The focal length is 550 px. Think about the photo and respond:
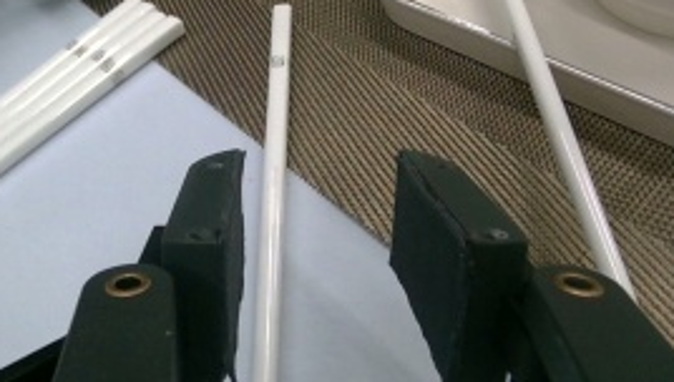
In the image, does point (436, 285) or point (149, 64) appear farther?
point (149, 64)

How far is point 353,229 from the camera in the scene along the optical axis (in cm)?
15.8

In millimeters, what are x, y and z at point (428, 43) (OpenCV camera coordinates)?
(32, -53, 198)

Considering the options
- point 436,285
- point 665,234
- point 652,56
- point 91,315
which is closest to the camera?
point 91,315

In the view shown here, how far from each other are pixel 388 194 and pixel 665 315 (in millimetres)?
73

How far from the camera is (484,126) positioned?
17.6 cm

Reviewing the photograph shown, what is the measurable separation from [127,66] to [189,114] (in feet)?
0.10

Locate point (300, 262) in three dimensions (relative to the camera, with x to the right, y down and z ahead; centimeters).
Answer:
(-1.0, 2.0, 15.2)

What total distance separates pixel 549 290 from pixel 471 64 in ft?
0.44

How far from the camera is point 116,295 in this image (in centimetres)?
6.3

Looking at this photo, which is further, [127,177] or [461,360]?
[127,177]

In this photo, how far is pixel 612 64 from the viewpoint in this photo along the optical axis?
186 millimetres

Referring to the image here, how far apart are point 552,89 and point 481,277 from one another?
9.3 centimetres

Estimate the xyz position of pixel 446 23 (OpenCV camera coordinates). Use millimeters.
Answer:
(35, -54, 179)

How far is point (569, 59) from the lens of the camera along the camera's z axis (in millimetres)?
187

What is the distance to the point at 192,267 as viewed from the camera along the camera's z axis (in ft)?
0.23

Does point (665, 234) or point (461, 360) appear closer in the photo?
point (461, 360)

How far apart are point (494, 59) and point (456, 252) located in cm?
12.3

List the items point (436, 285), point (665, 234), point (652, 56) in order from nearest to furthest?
point (436, 285) < point (665, 234) < point (652, 56)

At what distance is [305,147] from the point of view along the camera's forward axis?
17.4 cm

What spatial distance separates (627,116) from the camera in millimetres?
167

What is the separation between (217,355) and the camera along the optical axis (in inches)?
2.93

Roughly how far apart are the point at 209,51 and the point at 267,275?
9.6cm
